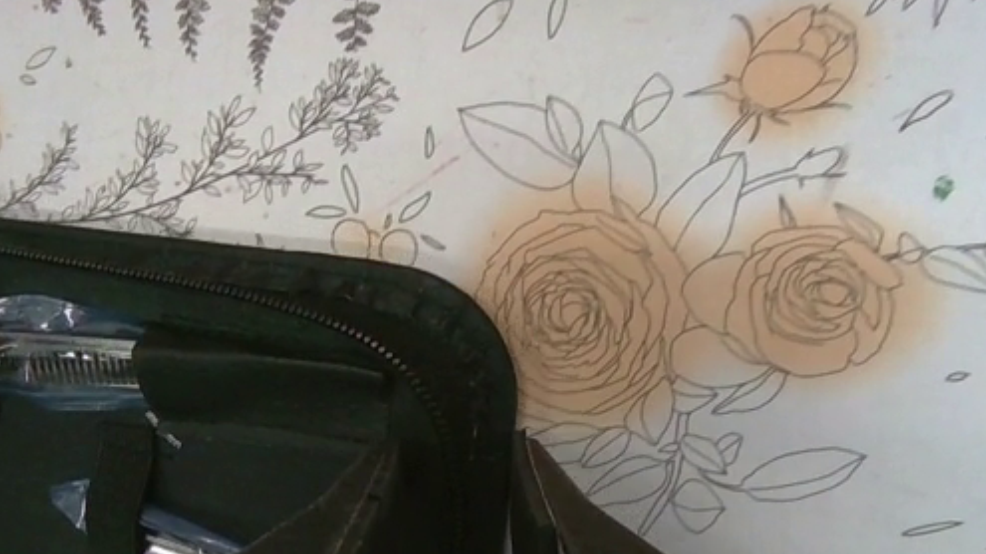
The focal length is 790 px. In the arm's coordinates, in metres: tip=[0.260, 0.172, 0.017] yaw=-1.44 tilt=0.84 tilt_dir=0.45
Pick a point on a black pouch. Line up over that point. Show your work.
Black pouch: at (331, 393)
Going straight down, the gripper lands at: (455, 458)
Gap right in the picture ≈ -0.026 m
Gap up in the picture ≈ 0.010 m
Picture right, in the arm's axes = (cos(yaw), sin(yaw)) = (cos(-1.44), sin(-1.44)) = (0.130, -0.991)
Picture up, in the arm's axes = (-sin(yaw), cos(yaw)) = (0.991, 0.130)
Move = gap right × picture right + gap up × picture up = -0.026 × (0.130, -0.991) + 0.010 × (0.991, 0.130) = (0.007, 0.027) m
Target = tip + move = (0.260, 0.172) + (0.007, 0.027) = (0.267, 0.199) m
Distance to move = √(0.007² + 0.027²) = 0.028 m
Lined up to begin with (within 0.02 m)? 0.028 ≥ 0.02, so no
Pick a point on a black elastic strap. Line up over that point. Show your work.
Black elastic strap: at (124, 469)
Going straight down, the gripper lands at: (455, 458)
Gap right in the picture ≈ -0.079 m
Gap up in the picture ≈ -0.009 m
Picture right, in the arm's axes = (cos(yaw), sin(yaw)) = (cos(-1.44), sin(-1.44)) = (0.130, -0.991)
Picture up, in the arm's axes = (-sin(yaw), cos(yaw)) = (0.991, 0.130)
Move = gap right × picture right + gap up × picture up = -0.079 × (0.130, -0.991) + (-0.009) × (0.991, 0.130) = (-0.019, 0.077) m
Target = tip + move = (0.260, 0.172) + (-0.019, 0.077) = (0.241, 0.249) m
Distance to move = √((-0.019)² + 0.077²) = 0.079 m
Lined up to begin with (within 0.02 m)? 0.079 ≥ 0.02, so no
